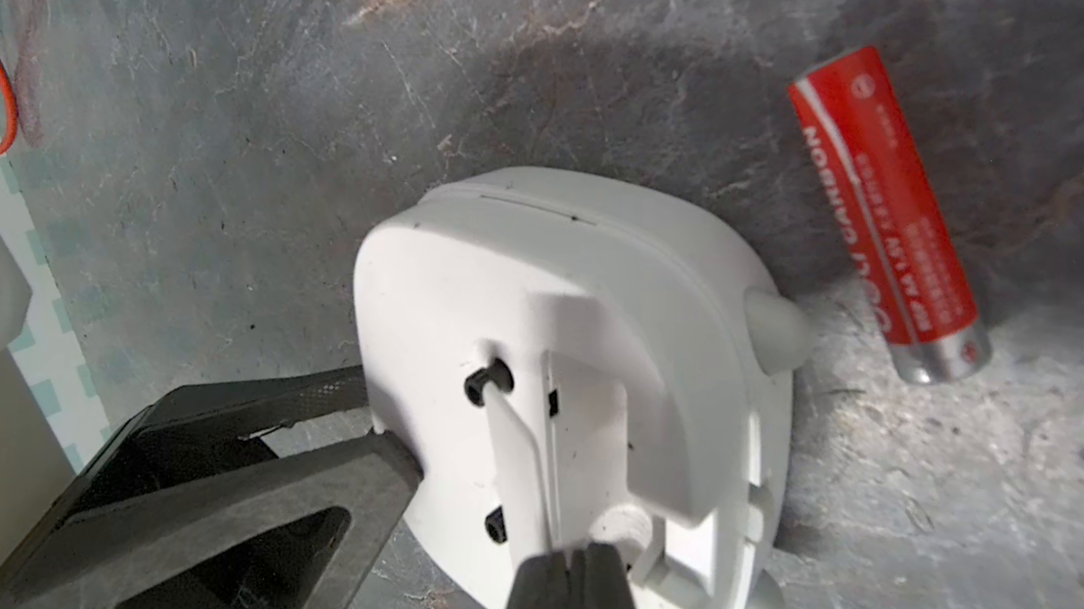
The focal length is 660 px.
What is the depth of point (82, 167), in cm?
38.8
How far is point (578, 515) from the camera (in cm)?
10.7
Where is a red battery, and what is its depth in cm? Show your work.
Pixel: (857, 135)
Endpoints: (828, 62), (951, 379)
Size in pixels = sqrt((951 - 828)^2 + (379 - 62)^2) = 340 px
Physical size: about 4.7 cm
Depth = focal length * physical size / size in pixels = 660 * 4.7 / 340 = 9.1 cm
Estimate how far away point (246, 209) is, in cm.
26.1
